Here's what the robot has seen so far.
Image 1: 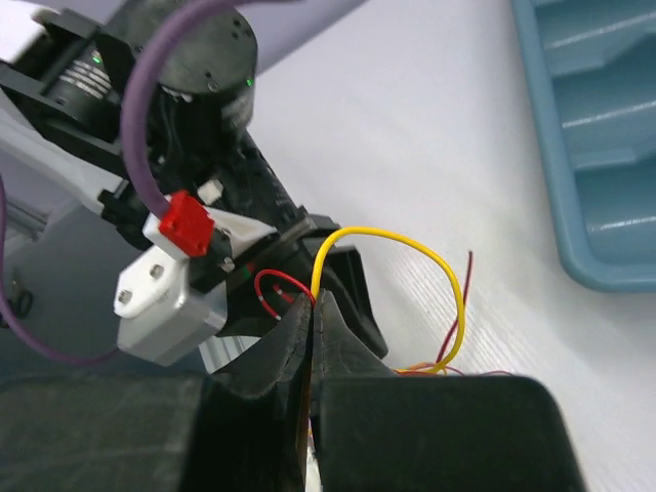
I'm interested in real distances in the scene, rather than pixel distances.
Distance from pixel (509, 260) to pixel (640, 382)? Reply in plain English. roughly 13.6 cm
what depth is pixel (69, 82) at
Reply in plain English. 22.1 cm or so.
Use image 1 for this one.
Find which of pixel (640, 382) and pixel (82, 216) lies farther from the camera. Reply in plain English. My answer is pixel (82, 216).
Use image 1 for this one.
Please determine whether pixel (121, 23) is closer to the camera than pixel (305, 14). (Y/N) Y
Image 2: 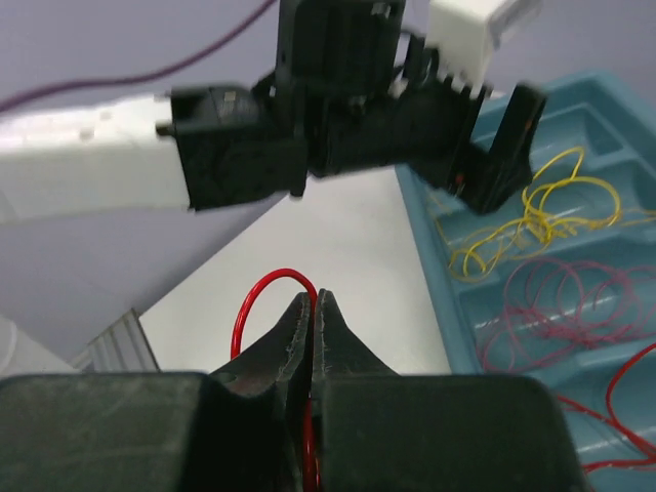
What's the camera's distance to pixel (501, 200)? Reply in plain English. Around 33.3 cm.
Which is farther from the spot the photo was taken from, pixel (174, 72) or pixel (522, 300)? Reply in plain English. Pixel (174, 72) is deeper.
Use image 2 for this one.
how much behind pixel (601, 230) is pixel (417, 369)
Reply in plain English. The gap is 6.3 cm.
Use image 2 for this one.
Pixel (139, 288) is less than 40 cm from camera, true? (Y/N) N
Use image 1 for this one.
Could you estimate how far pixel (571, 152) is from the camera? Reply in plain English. Around 40.0 cm.
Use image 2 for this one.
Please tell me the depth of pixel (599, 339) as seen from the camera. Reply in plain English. 40.5 cm from the camera.
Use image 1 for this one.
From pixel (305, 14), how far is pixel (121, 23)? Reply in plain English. Close to 57.3 cm.
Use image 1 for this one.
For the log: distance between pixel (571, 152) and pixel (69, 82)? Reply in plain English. ~42.5 cm
